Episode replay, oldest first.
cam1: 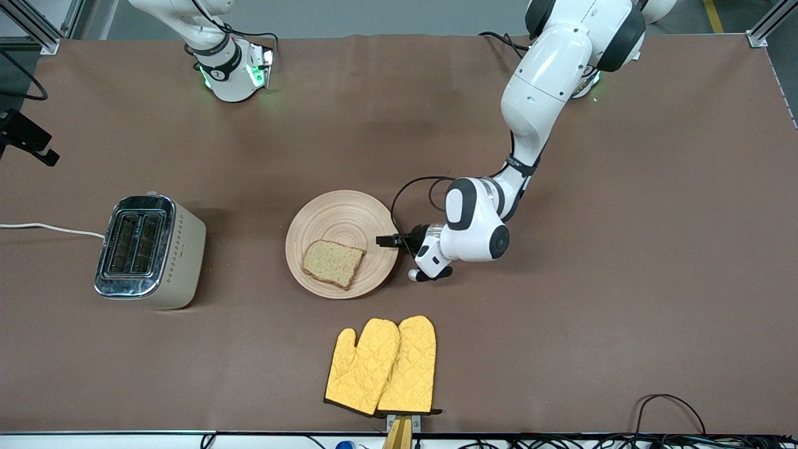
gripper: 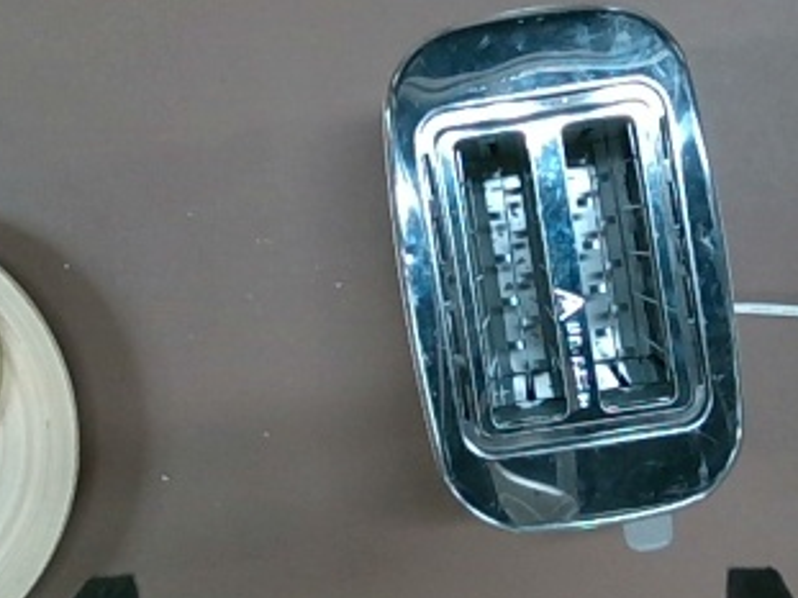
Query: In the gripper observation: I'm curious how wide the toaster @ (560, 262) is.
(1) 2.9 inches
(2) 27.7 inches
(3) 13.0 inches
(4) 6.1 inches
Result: (4)
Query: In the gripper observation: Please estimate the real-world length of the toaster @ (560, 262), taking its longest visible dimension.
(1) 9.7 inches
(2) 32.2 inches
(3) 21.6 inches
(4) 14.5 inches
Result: (1)
